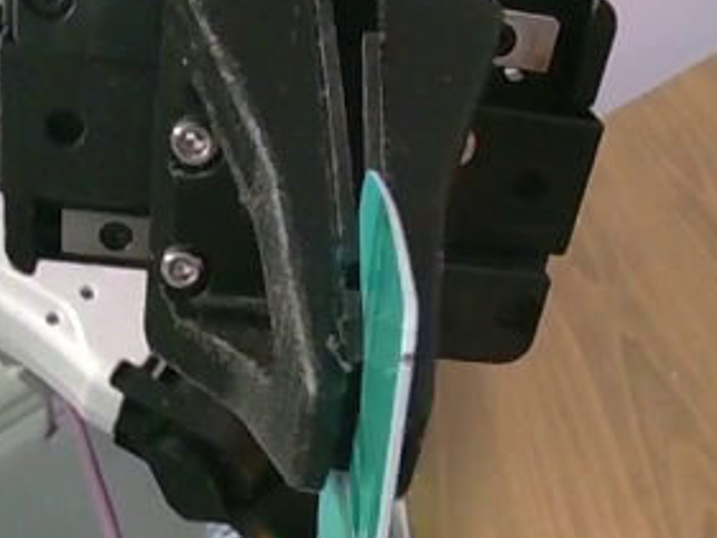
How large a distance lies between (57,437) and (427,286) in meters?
0.73

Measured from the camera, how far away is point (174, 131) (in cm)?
14.8

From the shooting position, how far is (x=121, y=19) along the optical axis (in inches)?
6.02

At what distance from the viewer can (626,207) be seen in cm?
58.3

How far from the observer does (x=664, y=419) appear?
448 mm

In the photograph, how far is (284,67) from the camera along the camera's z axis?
13.0 cm

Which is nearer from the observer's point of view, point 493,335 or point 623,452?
point 493,335

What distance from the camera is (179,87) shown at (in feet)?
0.47

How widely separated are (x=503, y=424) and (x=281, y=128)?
404mm

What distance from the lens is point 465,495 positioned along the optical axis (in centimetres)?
48.3

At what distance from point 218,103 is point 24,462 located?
717 millimetres

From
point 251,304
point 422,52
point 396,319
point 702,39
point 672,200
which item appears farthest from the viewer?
point 702,39

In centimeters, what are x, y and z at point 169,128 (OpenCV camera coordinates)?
(-2.8, -2.1, 15.1)

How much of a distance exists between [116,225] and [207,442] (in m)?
0.24

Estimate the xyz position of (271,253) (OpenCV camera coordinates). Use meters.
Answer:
(-0.010, -0.002, 0.115)

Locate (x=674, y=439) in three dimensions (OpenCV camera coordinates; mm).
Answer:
(140, 76, 437)

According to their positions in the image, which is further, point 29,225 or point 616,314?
point 616,314

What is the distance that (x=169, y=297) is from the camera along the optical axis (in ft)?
0.52

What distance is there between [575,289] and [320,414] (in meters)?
0.47

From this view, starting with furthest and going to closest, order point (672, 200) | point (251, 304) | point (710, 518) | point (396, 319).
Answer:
point (672, 200)
point (710, 518)
point (251, 304)
point (396, 319)

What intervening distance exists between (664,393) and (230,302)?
1.139 feet

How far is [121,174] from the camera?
17.2 centimetres

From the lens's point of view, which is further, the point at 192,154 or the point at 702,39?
the point at 702,39
